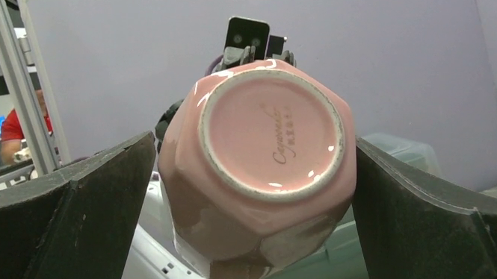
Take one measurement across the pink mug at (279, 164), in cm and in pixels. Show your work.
Physical size ~ 6.6 cm
Edge pixels: (163, 192), (354, 147)
Size in pixels = sqrt((354 - 163)**2 + (192 - 147)**2) = 196 px
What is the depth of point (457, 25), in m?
0.784
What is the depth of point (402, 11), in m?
0.765
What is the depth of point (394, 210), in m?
0.091
